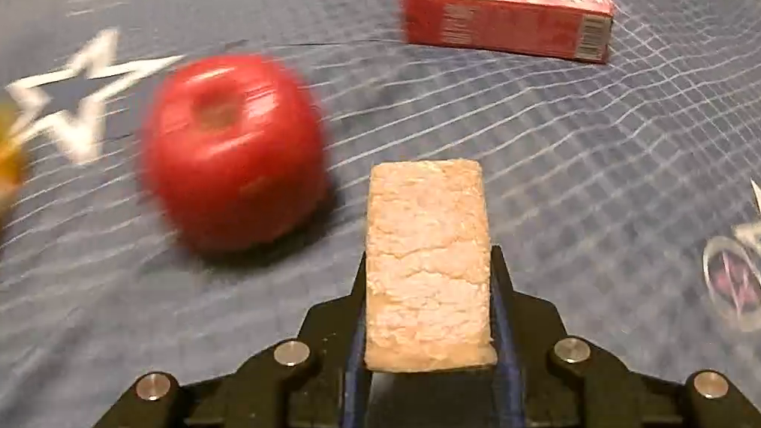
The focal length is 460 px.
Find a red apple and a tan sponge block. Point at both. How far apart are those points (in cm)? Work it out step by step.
Red apple: pixel (235, 159), depth: about 13.6 cm
Tan sponge block: pixel (428, 260), depth: about 9.5 cm
Offset across the image: about 6.5 cm
Depth offset = 13.6 - 9.5 = 4.1 cm
Total distance = sqrt(offset across the image^2 + depth offset^2) = sqrt(6.5^2 + 4.1^2) = 7.7 cm
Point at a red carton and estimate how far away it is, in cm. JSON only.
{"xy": [505, 20], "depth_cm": 24.1}
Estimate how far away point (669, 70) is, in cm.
24.8
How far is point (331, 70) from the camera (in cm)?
23.1
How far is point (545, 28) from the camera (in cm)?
24.0
